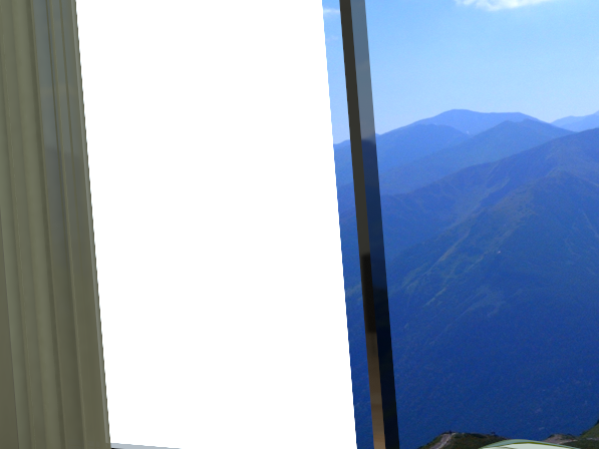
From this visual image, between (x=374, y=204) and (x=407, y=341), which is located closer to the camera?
(x=374, y=204)

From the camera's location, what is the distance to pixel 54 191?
3.51 metres

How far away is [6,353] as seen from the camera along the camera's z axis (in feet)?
12.2

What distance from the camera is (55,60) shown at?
3432 millimetres

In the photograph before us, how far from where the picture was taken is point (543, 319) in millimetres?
8805

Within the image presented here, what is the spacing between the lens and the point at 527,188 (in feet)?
28.9

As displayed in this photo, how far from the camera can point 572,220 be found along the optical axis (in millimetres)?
8635

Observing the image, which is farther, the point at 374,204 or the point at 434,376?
the point at 434,376

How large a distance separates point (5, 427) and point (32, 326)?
17.8 inches

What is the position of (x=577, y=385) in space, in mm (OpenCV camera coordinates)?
(2758, 1599, 8708)

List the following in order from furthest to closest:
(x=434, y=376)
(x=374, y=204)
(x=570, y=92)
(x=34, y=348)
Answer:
(x=434, y=376) → (x=570, y=92) → (x=34, y=348) → (x=374, y=204)

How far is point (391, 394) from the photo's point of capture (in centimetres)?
306

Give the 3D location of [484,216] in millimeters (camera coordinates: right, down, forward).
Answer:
(1881, -76, 8952)

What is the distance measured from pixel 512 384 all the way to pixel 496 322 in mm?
649

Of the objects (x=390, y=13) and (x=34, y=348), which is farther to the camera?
(x=390, y=13)

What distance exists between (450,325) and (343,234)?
1.44 m

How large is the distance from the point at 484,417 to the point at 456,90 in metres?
3.36

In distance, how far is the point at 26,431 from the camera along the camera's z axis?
3703 mm

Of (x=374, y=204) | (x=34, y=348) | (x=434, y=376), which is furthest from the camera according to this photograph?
(x=434, y=376)

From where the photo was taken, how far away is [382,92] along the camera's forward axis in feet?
29.8

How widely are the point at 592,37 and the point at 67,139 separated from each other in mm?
6417

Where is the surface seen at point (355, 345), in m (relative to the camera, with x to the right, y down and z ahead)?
(0.58, 1.24, 9.15)

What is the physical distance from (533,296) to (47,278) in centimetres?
623
